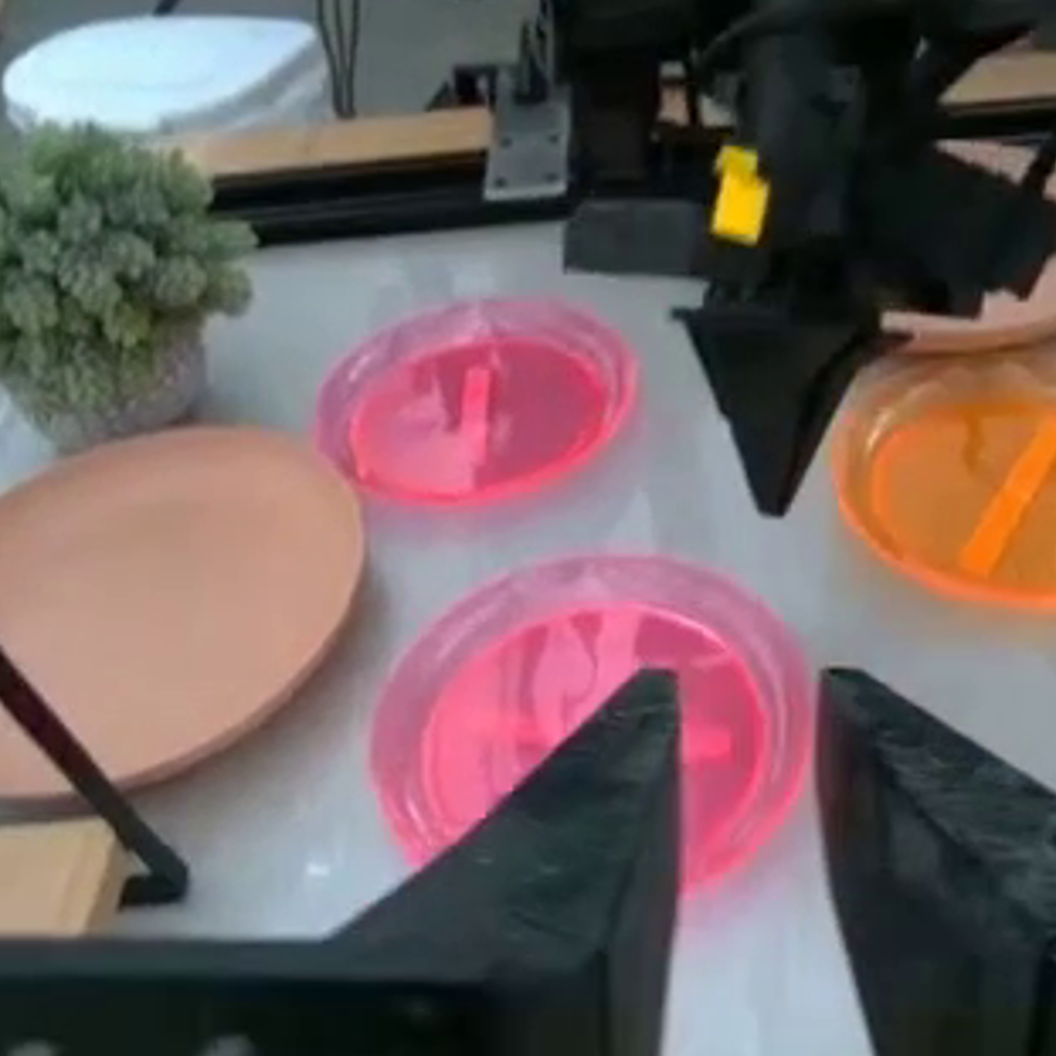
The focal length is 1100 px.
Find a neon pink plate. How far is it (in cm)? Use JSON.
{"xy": [480, 398], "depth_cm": 55.4}
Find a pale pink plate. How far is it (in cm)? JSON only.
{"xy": [154, 572], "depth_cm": 47.9}
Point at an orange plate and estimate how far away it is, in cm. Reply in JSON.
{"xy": [1030, 483], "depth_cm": 47.5}
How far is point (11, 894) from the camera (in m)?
0.325
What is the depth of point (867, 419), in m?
0.503
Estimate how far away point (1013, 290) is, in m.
0.342
